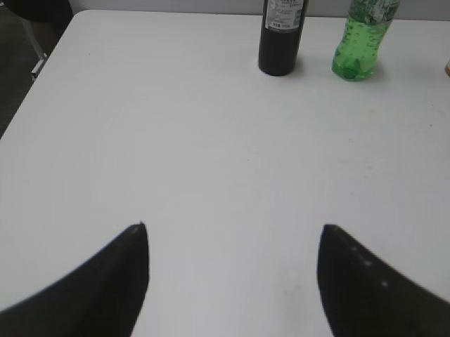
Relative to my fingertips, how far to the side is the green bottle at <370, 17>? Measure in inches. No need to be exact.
right 7 in
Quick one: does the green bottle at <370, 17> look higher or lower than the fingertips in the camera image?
higher
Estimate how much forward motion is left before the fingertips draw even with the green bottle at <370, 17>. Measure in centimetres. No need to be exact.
roughly 39 cm
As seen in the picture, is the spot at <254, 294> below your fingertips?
yes
